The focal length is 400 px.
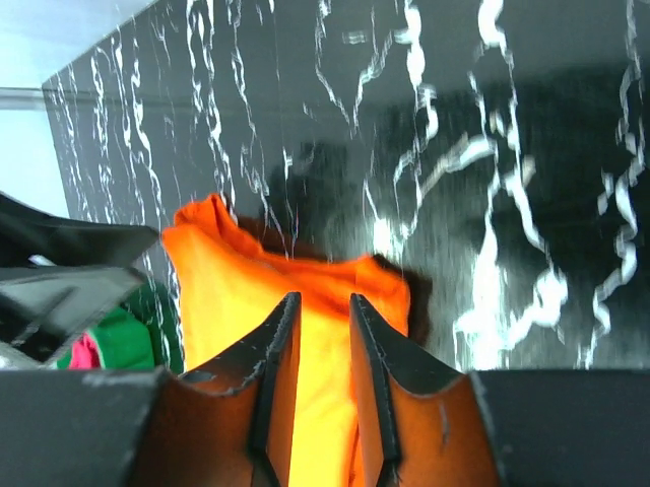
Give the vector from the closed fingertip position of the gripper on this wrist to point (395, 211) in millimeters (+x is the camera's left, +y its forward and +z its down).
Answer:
(-34, 45, -37)

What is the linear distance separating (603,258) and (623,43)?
6.8 centimetres

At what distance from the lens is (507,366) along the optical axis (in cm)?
17.0

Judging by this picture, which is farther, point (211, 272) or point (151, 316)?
point (151, 316)

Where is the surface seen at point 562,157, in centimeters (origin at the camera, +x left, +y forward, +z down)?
(-8.2, 13.8, -3.2)

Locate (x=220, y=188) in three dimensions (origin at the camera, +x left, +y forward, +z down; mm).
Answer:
(83, 304, -46)

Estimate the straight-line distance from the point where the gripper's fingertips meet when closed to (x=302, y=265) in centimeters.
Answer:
9.8

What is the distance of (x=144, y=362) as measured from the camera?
49.0cm

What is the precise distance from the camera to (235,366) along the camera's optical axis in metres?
0.079

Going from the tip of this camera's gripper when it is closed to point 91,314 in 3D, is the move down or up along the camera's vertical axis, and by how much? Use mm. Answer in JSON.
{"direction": "down", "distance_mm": 21}

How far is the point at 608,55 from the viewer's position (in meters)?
0.123

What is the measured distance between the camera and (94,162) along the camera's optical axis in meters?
0.510

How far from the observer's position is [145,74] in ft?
1.158

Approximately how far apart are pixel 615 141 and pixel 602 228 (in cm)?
2.9

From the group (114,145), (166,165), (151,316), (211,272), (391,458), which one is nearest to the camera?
(391,458)

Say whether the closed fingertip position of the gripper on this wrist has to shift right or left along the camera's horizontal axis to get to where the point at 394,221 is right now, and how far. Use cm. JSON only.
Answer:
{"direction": "right", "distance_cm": 3.4}

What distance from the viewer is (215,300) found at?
0.923 feet

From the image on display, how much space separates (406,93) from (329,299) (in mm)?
111

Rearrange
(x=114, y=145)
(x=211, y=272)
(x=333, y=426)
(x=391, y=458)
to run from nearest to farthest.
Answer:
(x=391, y=458) < (x=333, y=426) < (x=211, y=272) < (x=114, y=145)

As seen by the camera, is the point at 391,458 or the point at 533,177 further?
the point at 533,177

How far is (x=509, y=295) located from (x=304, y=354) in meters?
0.111

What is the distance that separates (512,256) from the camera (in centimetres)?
15.9

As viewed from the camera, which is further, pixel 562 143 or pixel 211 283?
pixel 211 283

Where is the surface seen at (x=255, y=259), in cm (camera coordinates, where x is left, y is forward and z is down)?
(5.0, 27.0, 0.8)

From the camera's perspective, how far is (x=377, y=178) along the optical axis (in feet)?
0.648

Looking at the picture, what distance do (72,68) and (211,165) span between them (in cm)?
34.2

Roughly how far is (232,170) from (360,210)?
0.121 metres
